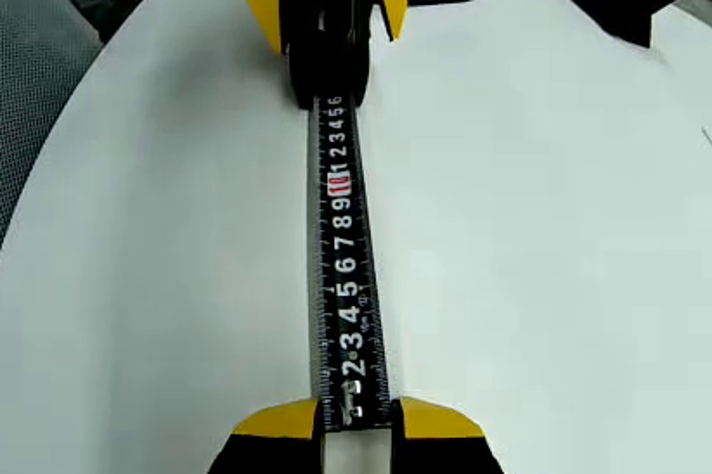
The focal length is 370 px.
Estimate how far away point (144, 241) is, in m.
0.159
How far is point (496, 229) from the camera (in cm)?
16.5
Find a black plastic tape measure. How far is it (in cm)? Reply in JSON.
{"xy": [352, 376], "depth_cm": 11.8}
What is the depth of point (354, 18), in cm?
18.1
